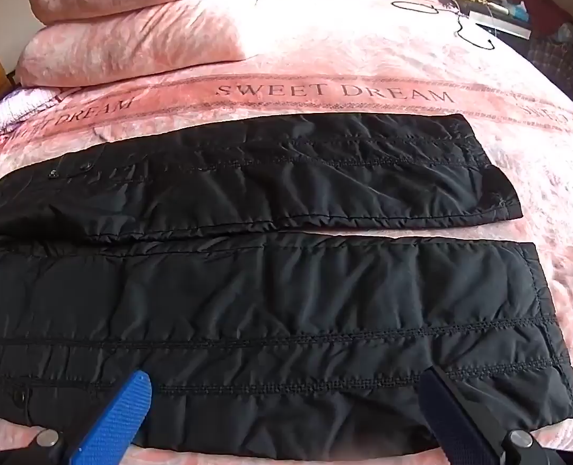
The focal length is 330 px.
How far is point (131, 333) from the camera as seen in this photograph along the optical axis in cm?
25.1

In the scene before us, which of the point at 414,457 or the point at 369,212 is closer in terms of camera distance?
the point at 414,457

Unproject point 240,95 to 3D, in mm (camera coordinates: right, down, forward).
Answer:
(-78, -237, 521)

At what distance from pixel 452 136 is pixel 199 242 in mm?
371

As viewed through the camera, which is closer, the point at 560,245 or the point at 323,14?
the point at 560,245

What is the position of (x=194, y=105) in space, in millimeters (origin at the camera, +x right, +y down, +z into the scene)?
(-152, -219, 510)

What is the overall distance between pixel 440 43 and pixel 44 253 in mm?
973

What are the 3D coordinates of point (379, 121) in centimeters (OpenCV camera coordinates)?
(13.0, -16.2, 43.4)

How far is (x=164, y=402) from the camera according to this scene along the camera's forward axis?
0.727ft

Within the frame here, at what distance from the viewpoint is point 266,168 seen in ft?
1.214

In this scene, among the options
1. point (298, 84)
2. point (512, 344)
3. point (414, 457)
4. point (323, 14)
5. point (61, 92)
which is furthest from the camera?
point (323, 14)

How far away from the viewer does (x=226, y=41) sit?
58.7 centimetres

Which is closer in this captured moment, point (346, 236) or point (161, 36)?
point (346, 236)

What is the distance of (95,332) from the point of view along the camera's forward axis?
25.0 centimetres

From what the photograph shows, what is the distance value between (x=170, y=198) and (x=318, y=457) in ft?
0.970

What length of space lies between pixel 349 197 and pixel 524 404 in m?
0.269

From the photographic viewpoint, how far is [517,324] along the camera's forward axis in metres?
0.244

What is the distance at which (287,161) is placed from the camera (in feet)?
1.234

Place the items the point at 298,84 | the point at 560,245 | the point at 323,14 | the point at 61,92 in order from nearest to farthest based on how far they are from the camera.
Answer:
the point at 560,245
the point at 298,84
the point at 61,92
the point at 323,14

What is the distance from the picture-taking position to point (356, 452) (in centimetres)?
20.0

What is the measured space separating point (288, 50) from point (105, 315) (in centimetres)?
65.5

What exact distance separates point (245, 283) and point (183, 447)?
5.83 inches

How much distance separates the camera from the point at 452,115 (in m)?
0.448
